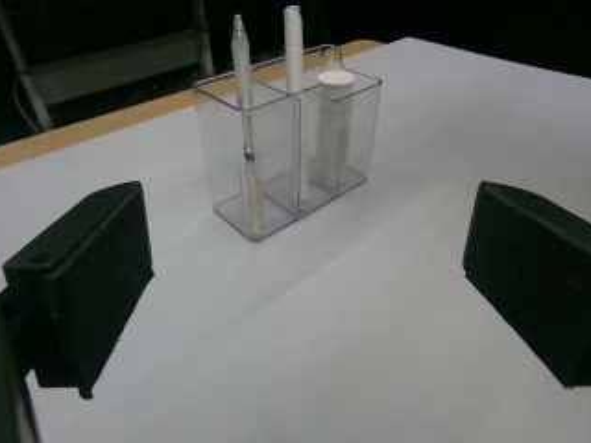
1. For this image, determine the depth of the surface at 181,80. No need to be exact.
2341 mm
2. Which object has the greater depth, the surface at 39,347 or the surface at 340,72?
The surface at 340,72
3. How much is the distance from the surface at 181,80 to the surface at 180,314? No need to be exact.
2361 mm
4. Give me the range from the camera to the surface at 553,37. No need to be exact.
798 mm
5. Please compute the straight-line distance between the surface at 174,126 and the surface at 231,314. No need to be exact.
280 mm
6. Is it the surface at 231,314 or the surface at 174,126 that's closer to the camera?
The surface at 231,314
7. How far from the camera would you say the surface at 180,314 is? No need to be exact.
240 mm
